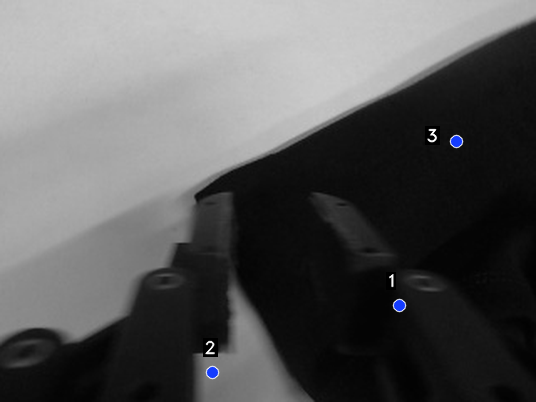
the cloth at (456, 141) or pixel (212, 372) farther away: cloth at (456, 141)
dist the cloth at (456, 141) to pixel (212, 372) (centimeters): 14.8
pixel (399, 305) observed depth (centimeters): 6.8
